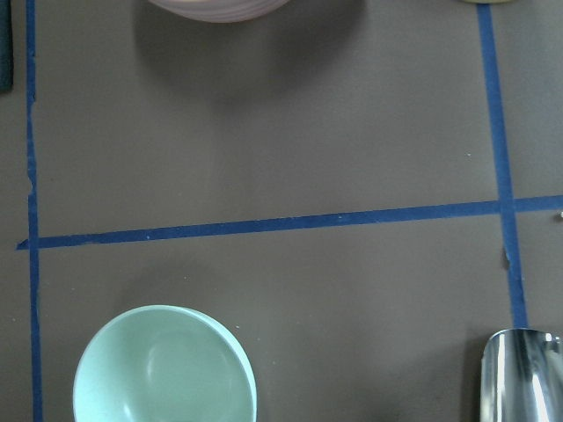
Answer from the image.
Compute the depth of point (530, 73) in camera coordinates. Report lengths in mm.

305 millimetres

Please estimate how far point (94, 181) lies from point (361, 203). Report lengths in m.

0.234 metres

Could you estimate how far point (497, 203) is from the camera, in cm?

30.3 centimetres

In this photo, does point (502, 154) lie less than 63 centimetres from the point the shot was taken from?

Yep

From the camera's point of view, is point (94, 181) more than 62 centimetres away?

Nope

